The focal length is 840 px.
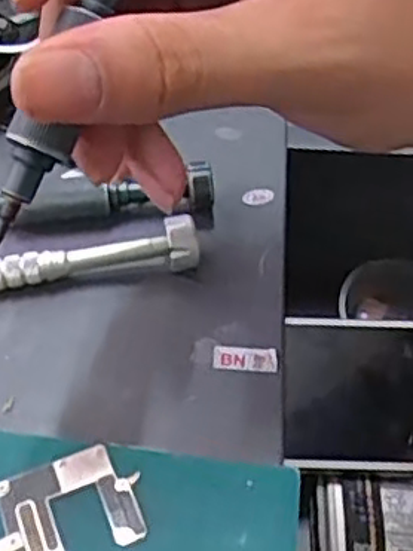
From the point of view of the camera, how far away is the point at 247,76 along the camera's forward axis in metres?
0.185

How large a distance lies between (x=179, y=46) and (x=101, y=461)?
116 millimetres

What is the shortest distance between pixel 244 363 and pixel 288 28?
124 millimetres

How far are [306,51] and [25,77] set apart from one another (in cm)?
6.2

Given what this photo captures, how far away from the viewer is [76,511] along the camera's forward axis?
0.743ft

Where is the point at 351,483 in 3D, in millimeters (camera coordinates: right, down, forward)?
(66, 94, 403)

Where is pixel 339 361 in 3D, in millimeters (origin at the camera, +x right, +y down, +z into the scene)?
(65, 41, 426)

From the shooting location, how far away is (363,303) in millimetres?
500

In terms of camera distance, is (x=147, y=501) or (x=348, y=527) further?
(x=348, y=527)

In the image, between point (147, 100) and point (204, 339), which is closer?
point (147, 100)

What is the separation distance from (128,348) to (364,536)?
0.171 metres

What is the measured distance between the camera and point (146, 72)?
0.180m

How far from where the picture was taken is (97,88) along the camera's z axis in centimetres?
17.9

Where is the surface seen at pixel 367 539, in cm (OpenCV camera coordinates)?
(7.0, 11.4, 38.9)

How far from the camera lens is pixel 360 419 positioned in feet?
1.345

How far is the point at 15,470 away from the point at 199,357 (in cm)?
7.1

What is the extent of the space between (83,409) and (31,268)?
0.177 feet

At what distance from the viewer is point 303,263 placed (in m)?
0.489

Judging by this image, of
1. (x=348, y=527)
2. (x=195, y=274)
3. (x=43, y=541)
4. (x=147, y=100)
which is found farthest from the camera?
(x=348, y=527)

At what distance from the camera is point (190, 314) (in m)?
0.287

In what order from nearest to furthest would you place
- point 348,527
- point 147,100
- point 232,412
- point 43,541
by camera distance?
point 147,100, point 43,541, point 232,412, point 348,527

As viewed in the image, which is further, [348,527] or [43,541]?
[348,527]

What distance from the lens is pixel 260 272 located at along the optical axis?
29.6cm
